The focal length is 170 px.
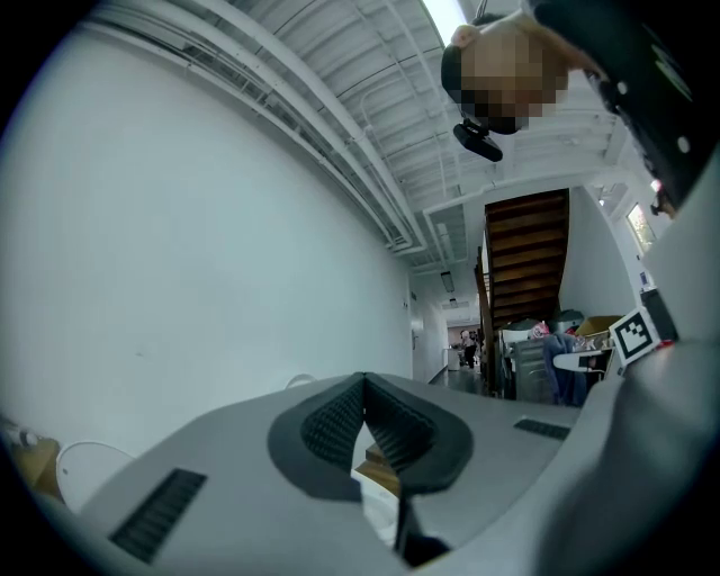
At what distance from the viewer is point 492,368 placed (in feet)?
7.910

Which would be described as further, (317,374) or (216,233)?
(317,374)

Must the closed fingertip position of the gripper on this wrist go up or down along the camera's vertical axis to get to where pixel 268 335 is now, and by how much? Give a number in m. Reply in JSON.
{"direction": "down", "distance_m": 0.182}

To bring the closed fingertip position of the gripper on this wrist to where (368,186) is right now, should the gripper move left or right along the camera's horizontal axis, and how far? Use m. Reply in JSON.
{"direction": "right", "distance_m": 0.076}

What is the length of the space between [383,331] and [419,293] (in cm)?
200.8

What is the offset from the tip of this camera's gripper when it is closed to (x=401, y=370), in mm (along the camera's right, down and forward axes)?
(537, 1017, 1955)

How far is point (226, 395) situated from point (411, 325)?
8.447 ft

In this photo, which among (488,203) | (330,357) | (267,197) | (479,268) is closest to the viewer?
(267,197)

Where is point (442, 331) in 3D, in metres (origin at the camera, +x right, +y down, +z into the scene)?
(2.794, 1.424, 5.286)

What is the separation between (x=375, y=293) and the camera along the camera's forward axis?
71.93 inches

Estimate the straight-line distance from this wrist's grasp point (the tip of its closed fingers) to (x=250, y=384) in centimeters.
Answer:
82.1

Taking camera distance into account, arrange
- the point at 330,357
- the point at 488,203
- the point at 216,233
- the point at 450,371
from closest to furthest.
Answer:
the point at 216,233 → the point at 330,357 → the point at 488,203 → the point at 450,371

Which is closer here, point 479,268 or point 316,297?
point 316,297

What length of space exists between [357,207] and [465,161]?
4.207 ft

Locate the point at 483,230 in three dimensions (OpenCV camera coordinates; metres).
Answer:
(1.741, -0.829, 2.016)

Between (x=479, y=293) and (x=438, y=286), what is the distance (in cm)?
137.7

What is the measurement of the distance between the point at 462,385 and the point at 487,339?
1.173m

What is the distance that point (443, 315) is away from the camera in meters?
5.372

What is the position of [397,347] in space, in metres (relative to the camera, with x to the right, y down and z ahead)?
(0.491, 0.745, 2.085)

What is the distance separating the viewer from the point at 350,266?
151.2cm

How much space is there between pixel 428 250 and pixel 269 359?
2.727 meters

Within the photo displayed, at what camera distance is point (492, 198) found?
148.7 centimetres

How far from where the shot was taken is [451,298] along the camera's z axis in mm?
4514

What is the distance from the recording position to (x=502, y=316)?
253.2 cm

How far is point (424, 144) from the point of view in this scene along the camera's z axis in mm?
1266

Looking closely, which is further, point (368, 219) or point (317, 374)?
point (368, 219)

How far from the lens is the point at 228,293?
2.147 ft
